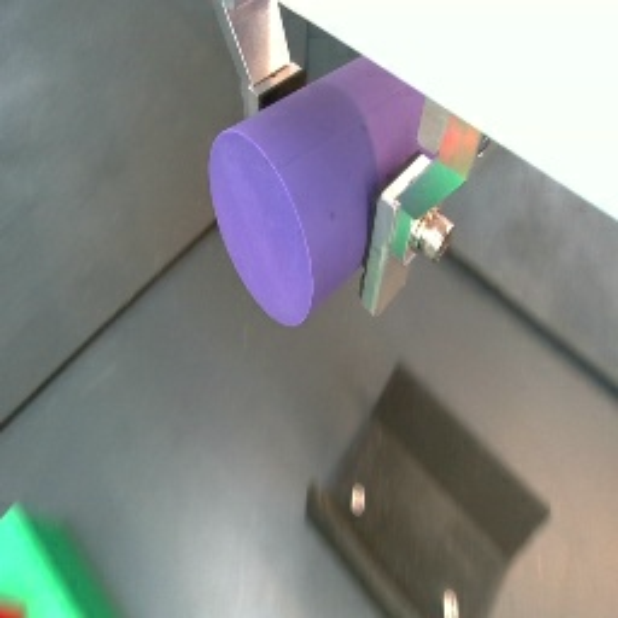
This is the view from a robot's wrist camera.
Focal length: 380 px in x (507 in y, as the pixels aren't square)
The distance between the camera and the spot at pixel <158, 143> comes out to 337 millimetres.
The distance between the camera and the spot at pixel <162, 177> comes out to 342 millimetres.
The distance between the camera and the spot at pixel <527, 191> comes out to 323 millimetres.
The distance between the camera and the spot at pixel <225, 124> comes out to 369 millimetres.
